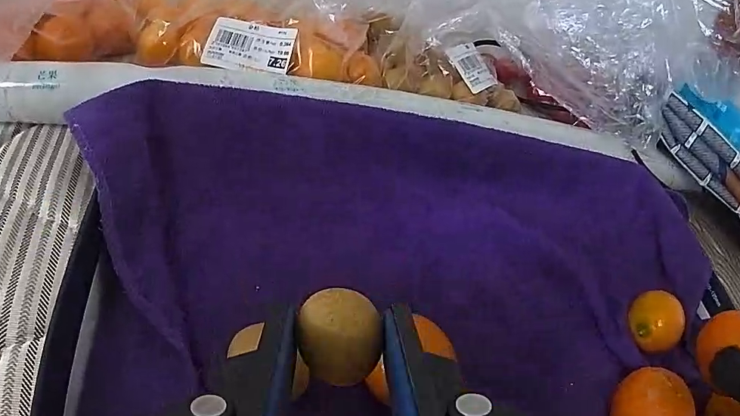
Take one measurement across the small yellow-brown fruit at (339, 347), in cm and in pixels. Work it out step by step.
True size ≈ 2.6 cm
Edges: (339, 287), (339, 386)
Size in the image = 386 − 287 = 99 px
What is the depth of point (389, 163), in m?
0.238
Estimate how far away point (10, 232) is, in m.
0.169
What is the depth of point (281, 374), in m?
0.090
